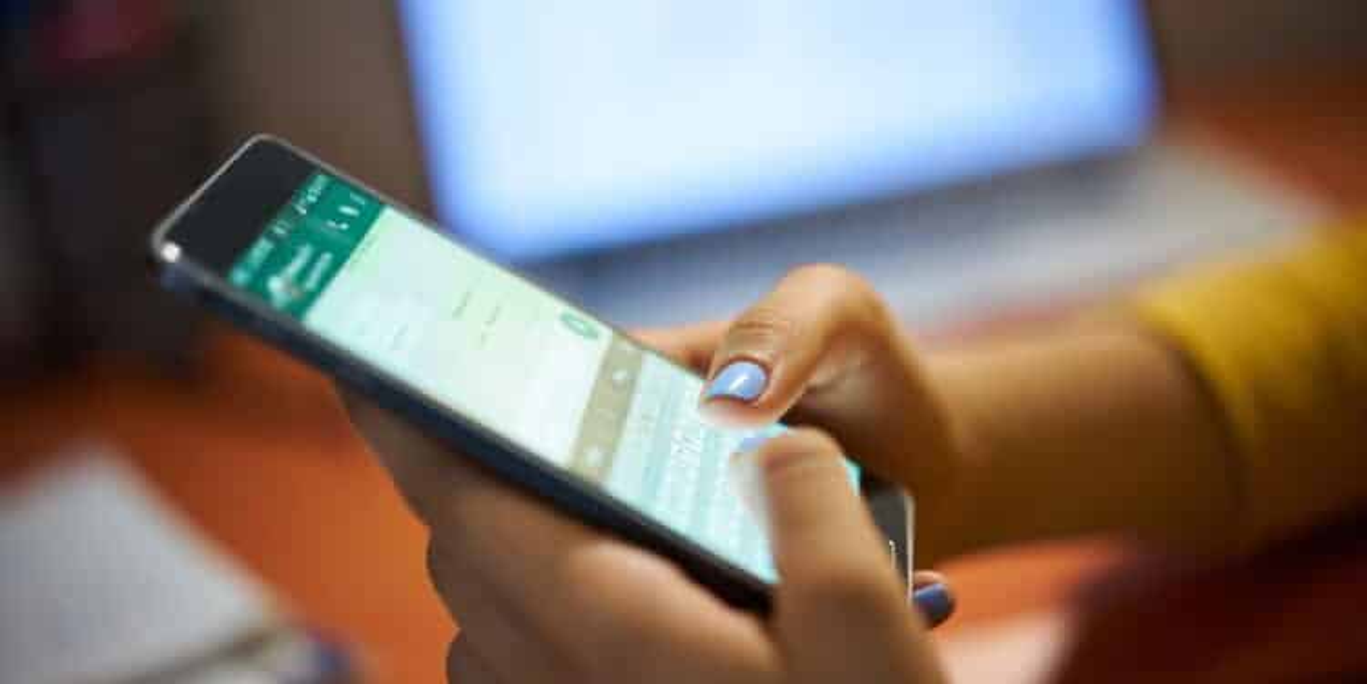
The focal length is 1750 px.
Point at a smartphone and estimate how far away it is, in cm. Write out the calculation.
Pixel: (480, 362)
Edges: (190, 197), (906, 575)
Apparent span = √((906 - 190)² + (575 - 197)²) = 810 px
Physical span ≈ 13.5 cm
Depth = focal length · physical span / apparent span = 1750 · 13.5 / 810 = 29.2 cm
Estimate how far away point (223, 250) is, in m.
0.28
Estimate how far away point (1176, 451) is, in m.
0.42
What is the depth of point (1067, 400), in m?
0.42
